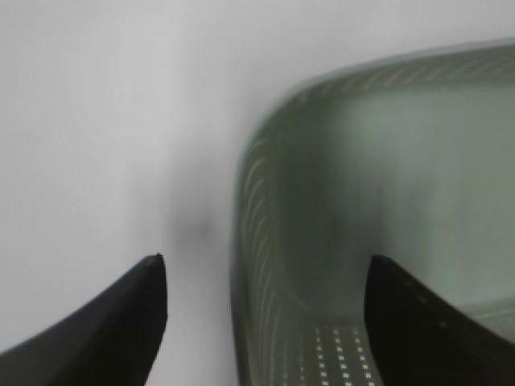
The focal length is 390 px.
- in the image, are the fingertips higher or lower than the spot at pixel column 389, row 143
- lower
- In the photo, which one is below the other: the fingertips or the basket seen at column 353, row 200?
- the fingertips
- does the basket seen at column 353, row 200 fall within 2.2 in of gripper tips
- no
